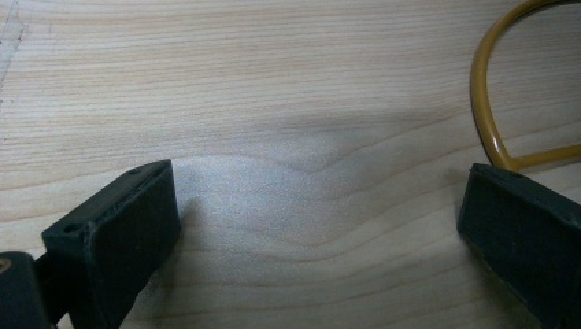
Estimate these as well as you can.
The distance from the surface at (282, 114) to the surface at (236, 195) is 4.3 cm.
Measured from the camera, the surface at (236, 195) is 12.5 cm away.
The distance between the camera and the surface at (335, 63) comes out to 14.9 cm.
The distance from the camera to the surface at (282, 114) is 13.8 cm.
